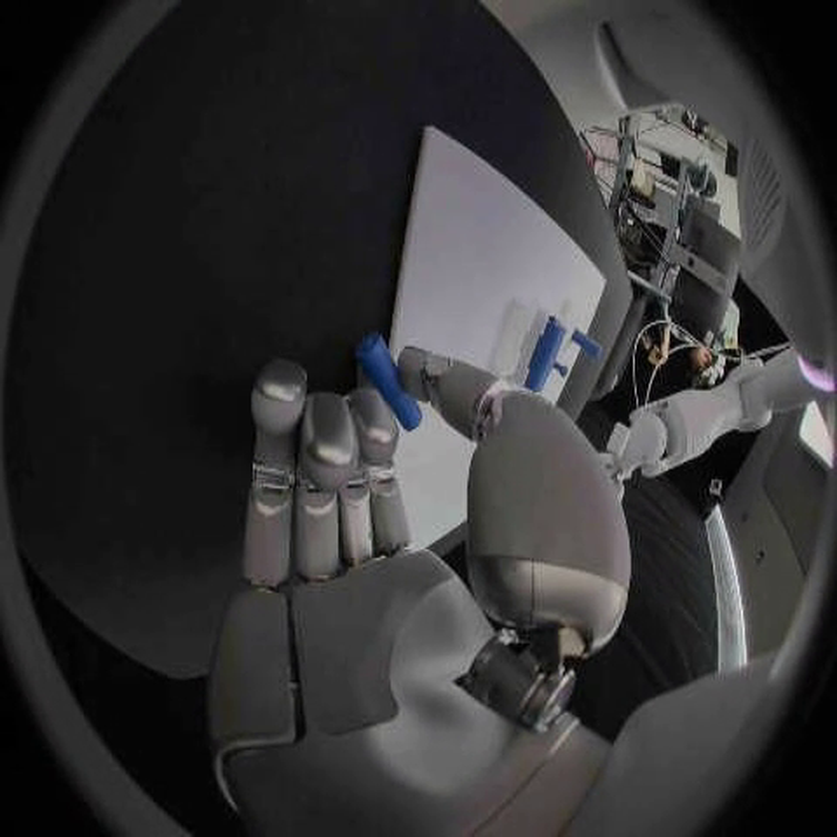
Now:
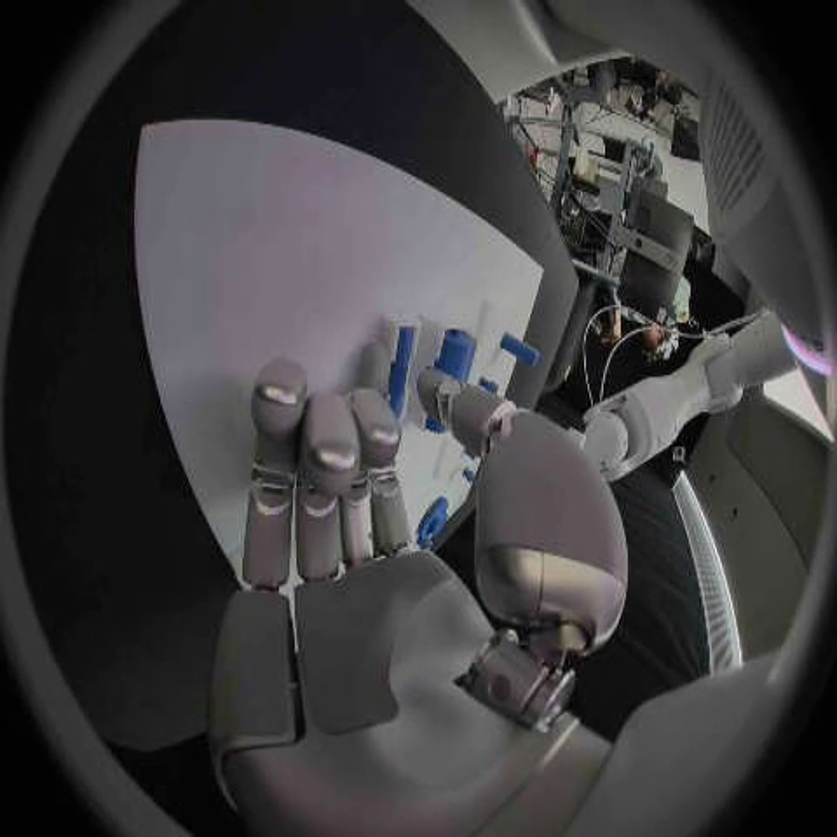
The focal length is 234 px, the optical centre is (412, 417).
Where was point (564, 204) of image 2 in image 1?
[620, 215]
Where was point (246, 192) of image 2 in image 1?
[468, 191]
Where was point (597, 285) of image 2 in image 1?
[649, 299]
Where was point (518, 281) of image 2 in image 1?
[588, 286]
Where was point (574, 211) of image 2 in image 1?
[630, 222]
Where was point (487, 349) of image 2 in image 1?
[563, 337]
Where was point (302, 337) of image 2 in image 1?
[475, 294]
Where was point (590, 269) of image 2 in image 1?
[643, 282]
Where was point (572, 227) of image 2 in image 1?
[628, 238]
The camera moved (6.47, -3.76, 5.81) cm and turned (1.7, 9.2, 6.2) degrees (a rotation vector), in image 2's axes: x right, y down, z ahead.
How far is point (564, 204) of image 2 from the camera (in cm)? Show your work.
In image 1: (620, 215)
Lens distortion: too large to triangulate
Depth ≈ 86.9 cm
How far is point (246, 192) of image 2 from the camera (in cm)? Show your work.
In image 1: (468, 191)
Lens distortion: too large to triangulate
Depth ≈ 5.8 cm
